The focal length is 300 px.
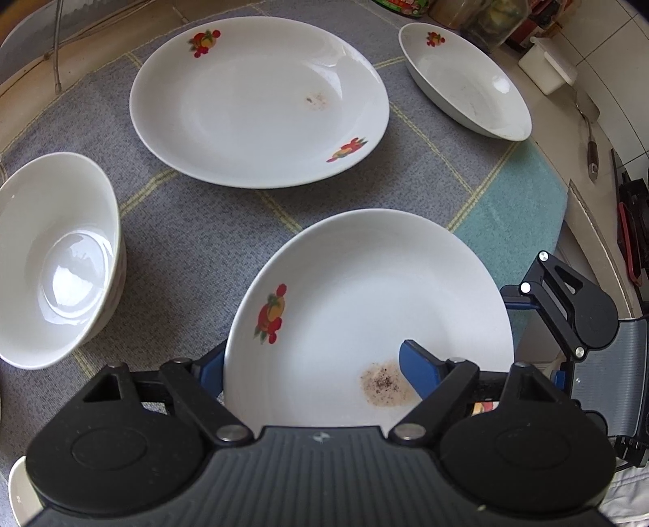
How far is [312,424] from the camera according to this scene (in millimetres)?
137

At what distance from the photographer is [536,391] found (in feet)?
0.239

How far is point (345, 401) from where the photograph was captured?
0.147m

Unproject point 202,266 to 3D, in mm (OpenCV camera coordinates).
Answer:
(-68, -3, 165)

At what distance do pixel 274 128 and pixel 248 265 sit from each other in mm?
101

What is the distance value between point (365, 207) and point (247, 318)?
0.378ft

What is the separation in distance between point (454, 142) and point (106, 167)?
29.1 centimetres

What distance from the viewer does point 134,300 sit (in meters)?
0.149

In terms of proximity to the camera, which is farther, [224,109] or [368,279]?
[224,109]

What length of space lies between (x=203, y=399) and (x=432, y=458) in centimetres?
5.9

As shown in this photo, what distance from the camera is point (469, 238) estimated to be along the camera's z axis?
8.79 inches

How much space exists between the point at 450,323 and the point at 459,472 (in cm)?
13.9

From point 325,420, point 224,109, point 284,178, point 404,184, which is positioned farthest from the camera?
point 404,184

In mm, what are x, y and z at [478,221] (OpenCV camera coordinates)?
(134, -43, 230)

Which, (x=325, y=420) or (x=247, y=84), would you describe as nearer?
(x=325, y=420)

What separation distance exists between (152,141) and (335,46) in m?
0.166

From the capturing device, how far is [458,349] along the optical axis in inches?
6.71

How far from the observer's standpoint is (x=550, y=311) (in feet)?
0.521

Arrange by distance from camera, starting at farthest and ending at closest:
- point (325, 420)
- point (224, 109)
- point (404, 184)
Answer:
point (404, 184), point (224, 109), point (325, 420)

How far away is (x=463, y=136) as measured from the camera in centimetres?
25.3

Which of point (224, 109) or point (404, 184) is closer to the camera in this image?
point (224, 109)

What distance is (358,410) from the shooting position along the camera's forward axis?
0.484 feet

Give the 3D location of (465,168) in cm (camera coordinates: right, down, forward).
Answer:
(13.1, -9.4, 24.1)
